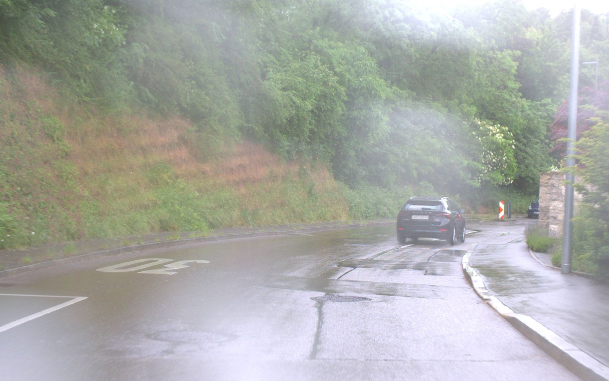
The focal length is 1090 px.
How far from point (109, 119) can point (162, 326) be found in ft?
64.1

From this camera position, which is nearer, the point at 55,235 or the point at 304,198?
the point at 55,235

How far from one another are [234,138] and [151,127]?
5579 millimetres

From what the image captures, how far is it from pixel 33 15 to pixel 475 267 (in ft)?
40.5

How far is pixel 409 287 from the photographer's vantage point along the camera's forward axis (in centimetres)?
1610

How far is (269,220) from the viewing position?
39.8 m

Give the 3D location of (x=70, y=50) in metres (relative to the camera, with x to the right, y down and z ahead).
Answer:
(-6.14, -3.59, 28.80)

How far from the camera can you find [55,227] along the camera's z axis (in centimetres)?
2269

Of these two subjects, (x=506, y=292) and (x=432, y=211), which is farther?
(x=432, y=211)

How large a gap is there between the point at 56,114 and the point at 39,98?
33.4 inches

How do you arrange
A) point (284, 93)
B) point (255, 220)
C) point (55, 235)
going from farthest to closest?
point (284, 93) > point (255, 220) > point (55, 235)

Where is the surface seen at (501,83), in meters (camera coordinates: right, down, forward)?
(13.44, -6.95, 73.43)

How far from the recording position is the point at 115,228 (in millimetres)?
25864

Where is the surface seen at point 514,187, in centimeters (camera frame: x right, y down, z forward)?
(1532, 3, 7853)

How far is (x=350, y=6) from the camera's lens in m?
54.6

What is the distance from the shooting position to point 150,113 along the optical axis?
34.5 meters

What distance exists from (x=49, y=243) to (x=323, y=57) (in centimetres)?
2584

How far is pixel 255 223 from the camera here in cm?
3810

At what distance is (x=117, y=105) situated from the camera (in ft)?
101

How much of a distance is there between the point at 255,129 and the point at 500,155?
96.8ft

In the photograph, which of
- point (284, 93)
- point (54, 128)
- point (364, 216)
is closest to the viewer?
point (54, 128)

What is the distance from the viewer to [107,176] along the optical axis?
92.6 ft

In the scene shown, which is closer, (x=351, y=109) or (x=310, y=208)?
(x=310, y=208)
